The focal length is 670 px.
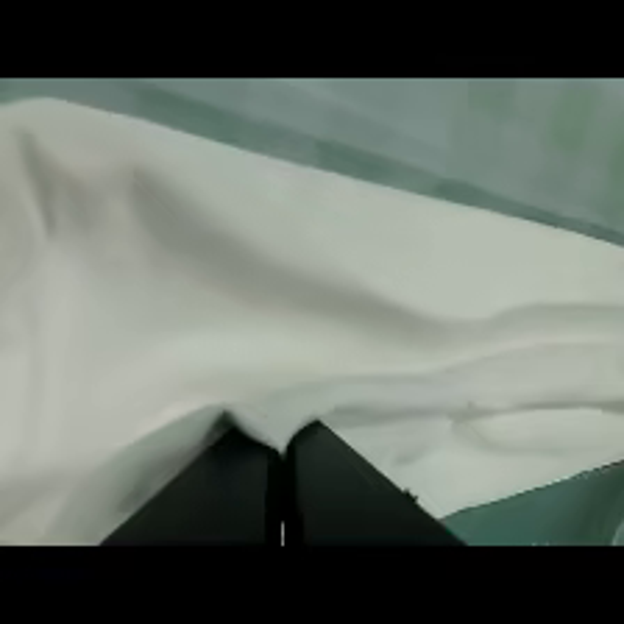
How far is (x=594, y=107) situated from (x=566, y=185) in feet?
0.151

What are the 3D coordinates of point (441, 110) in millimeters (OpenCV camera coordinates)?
(68, -97, 304)

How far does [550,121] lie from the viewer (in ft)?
1.177

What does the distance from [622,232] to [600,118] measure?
90mm

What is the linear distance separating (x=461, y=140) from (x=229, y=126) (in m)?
0.132

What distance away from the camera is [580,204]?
0.402 m

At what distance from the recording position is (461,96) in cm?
31.0

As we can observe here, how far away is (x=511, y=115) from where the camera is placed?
1.104 ft

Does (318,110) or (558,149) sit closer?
(318,110)

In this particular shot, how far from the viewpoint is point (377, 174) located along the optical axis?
11.42 inches

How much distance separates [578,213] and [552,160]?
0.049 m

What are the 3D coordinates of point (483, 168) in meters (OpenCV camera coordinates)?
(0.096, -0.077, 0.335)

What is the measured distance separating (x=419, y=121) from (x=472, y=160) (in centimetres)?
4.5

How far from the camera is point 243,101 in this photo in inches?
9.41

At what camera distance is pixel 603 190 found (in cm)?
41.4

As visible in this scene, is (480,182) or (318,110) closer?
(318,110)

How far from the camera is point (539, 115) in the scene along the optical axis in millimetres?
351

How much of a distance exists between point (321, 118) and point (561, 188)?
7.38 inches

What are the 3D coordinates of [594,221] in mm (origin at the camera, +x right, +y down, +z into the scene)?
(190, -64, 419)

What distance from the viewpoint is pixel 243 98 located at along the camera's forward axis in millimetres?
239
